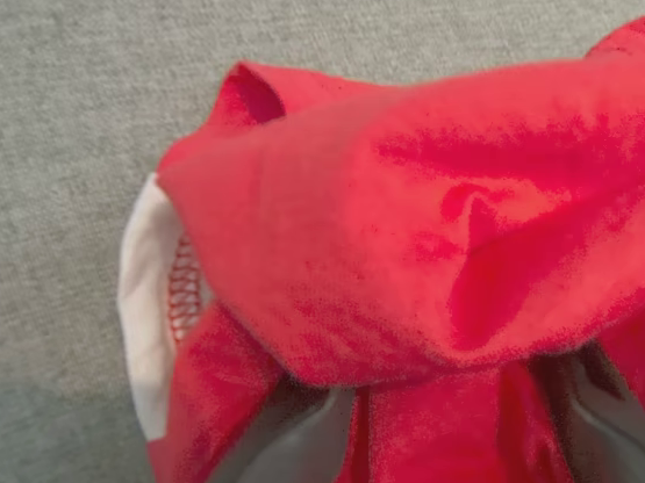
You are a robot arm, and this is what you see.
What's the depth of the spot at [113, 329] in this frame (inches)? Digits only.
4.2
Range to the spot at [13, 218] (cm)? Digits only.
10.6
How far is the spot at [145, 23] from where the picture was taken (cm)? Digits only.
12.3
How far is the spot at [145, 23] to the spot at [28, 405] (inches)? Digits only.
2.9
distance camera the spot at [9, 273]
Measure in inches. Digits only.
4.1
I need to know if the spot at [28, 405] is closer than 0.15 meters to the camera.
yes
